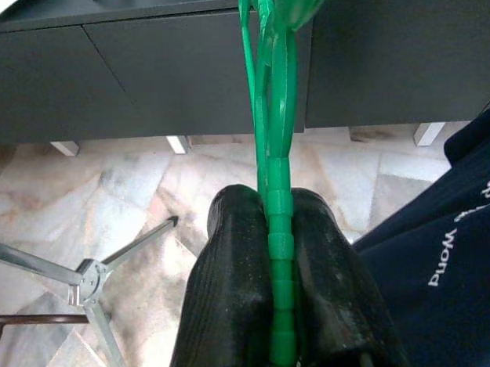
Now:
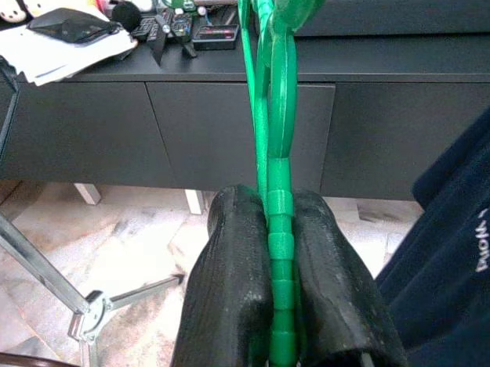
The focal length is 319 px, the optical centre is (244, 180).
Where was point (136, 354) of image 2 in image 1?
[144, 297]
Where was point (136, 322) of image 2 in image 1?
[138, 268]
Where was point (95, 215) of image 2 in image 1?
[77, 167]
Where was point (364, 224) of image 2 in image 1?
[356, 145]
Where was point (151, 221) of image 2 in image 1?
[136, 167]
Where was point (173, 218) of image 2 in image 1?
[158, 161]
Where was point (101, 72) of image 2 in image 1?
[23, 17]
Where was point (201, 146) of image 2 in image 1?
[167, 91]
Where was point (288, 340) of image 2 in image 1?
moved
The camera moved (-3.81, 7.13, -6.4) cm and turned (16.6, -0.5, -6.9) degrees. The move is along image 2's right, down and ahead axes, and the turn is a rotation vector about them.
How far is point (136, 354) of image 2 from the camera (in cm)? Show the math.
Same point in image 1: (144, 297)
Lens distortion: small
With the camera's turn undone = (144, 297) rotated by (-16.6, 0.5, 6.9) degrees = (109, 401)
Disparity in y = 401 - 354 = 47 px
Pixels from centre = 401 - 180 = 221 px
Depth = (focal length · move down - pixels from centre · move ahead) / disparity = (319 · 7.13 - 221 · (-6.4)) / 47 = (2274.47 - (-1414.4)) / 47 = 3688.87 / 47 = 78.5 cm
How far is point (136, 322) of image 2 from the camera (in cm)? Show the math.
Same point in image 1: (138, 268)
Lens distortion: small
With the camera's turn undone = (138, 268) rotated by (-16.6, 0.5, 6.9) degrees = (111, 363)
Disparity in y = 363 - 322 = 41 px
Pixels from centre = 363 - 180 = 183 px
Depth = (focal length · move down - pixels from centre · move ahead) / disparity = (319 · 7.13 - 183 · (-6.4)) / 41 = (2274.47 - (-1171.2)) / 41 = 3445.67 / 41 = 84.0 cm
